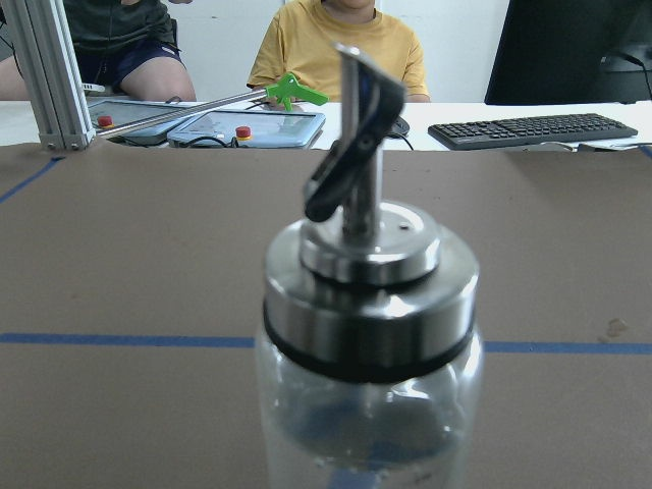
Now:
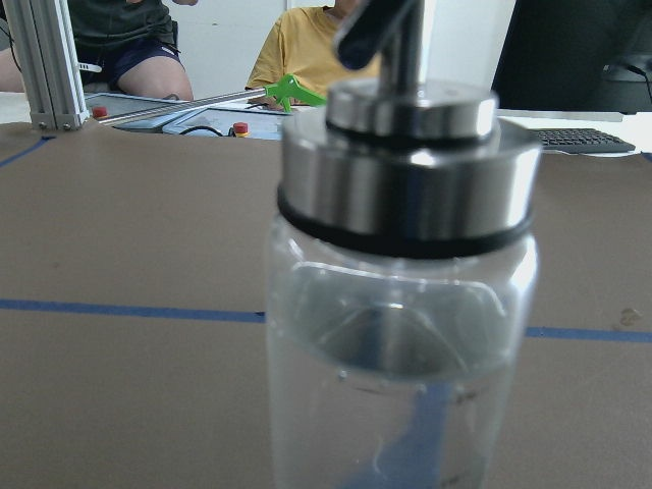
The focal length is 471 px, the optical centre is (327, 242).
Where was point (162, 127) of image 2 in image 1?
[167, 134]
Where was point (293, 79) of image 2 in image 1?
[294, 79]
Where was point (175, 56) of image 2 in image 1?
[176, 55]
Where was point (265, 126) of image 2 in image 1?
[267, 128]
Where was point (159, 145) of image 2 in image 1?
[165, 161]
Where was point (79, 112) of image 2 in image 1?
[86, 131]
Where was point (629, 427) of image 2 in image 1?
[608, 441]
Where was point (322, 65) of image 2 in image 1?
[322, 60]
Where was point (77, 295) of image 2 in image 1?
[96, 327]
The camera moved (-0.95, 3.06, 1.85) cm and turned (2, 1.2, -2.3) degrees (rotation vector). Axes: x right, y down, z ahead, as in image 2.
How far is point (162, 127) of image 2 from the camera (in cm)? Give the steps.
In image 1: (167, 134)
Lens distortion: small
Corrected for the turn = (167, 134) rotated by (-2, -1.2, 2.3) degrees = (161, 144)
Parallax in y = 144 - 127 = 17 px
Pixels from centre = 144 - 242 = -98 px
Depth = (focal length * move down - pixels from centre * move ahead) / parallax = (471 * 3.06 - (-98) * 1.85) / 17 = (1441.26 - (-181.3)) / 17 = 1622.56 / 17 = 95.4 cm
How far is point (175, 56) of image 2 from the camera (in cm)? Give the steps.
In image 1: (176, 55)
Lens distortion: small
Corrected for the turn = (176, 55) rotated by (-2, -1.2, 2.3) degrees = (174, 67)
Parallax in y = 67 - 56 = 11 px
Pixels from centre = 67 - 242 = -175 px
Depth = (focal length * move down - pixels from centre * move ahead) / parallax = (471 * 3.06 - (-175) * 1.85) / 11 = (1441.26 - (-323.75)) / 11 = 1765.01 / 11 = 160.5 cm
